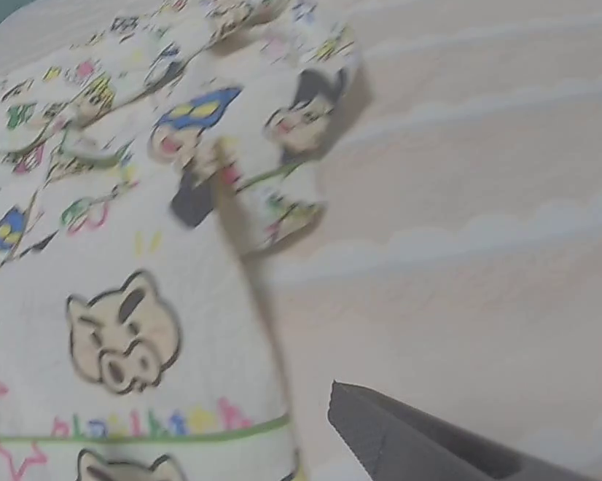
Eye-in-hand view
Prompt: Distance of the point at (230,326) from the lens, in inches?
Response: 5 inches

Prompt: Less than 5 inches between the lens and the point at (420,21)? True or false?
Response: false

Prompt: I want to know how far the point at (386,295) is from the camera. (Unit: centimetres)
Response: 14 centimetres

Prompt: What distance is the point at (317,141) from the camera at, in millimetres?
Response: 189 millimetres

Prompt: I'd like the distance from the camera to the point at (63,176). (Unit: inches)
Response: 8 inches

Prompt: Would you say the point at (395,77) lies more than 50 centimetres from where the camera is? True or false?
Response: false

